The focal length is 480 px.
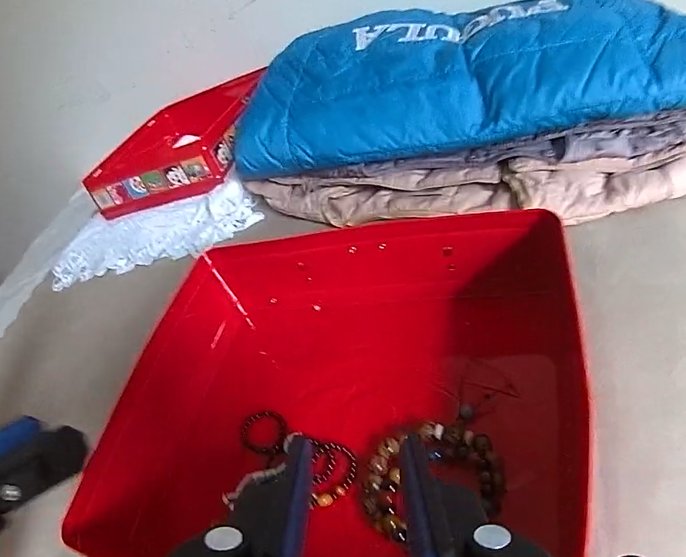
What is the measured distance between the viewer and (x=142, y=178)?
21.55 inches

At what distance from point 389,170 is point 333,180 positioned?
56 millimetres

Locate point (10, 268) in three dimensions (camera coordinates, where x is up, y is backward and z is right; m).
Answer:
(0.061, -1.237, -1.052)

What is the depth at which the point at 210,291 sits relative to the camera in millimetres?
341

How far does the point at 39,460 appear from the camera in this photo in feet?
0.43

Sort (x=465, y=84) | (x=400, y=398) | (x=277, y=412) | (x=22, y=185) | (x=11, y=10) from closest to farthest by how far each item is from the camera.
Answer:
(x=400, y=398) < (x=277, y=412) < (x=465, y=84) < (x=11, y=10) < (x=22, y=185)

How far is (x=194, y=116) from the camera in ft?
2.40

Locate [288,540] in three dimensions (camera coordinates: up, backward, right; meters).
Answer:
(-0.047, -0.077, -0.010)

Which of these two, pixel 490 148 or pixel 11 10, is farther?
pixel 11 10

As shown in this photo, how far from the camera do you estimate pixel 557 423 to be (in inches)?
8.73

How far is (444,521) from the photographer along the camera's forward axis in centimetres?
8.0

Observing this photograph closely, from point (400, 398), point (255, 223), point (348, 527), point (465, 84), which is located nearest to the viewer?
point (348, 527)

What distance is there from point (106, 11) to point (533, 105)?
0.70 metres

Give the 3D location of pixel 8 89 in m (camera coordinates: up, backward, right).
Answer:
(0.427, -0.776, -0.716)

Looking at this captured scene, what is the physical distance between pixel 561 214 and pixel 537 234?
7.9 centimetres

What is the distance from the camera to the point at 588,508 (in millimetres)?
131

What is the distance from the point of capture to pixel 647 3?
33.3 centimetres

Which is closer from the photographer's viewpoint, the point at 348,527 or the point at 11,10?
the point at 348,527

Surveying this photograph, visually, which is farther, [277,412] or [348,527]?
[277,412]

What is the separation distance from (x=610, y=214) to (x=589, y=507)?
259mm

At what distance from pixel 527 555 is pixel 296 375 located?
10.14 inches

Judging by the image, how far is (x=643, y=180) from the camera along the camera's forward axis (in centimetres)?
30.3

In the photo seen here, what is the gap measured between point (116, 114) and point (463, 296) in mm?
761
